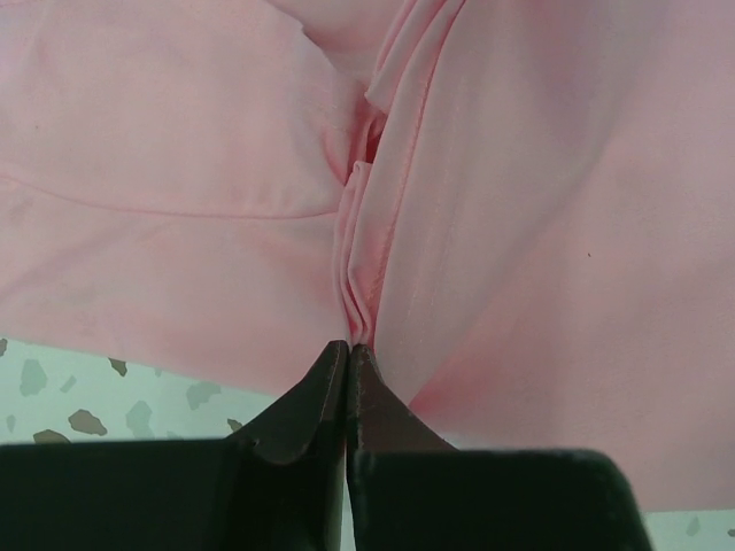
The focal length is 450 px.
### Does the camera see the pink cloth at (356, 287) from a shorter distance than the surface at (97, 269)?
Yes.

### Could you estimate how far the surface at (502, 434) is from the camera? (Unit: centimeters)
18.1 cm.

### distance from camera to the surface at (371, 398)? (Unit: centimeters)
9.5 cm.

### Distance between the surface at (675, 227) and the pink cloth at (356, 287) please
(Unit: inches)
4.7 in.

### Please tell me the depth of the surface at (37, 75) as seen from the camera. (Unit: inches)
7.8 in.

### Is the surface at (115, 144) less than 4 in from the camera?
No.

